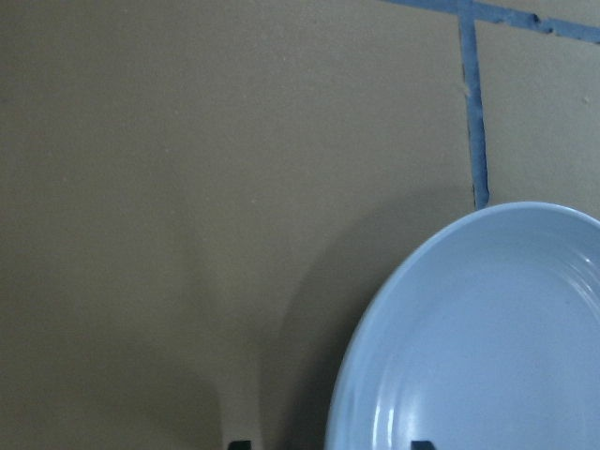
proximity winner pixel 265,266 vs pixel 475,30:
pixel 265,266
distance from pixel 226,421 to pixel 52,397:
0.060 m
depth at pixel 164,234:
0.162 m
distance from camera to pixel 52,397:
0.144 m
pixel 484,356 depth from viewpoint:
0.197 m
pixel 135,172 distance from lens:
0.161 m
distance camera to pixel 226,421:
0.162 m
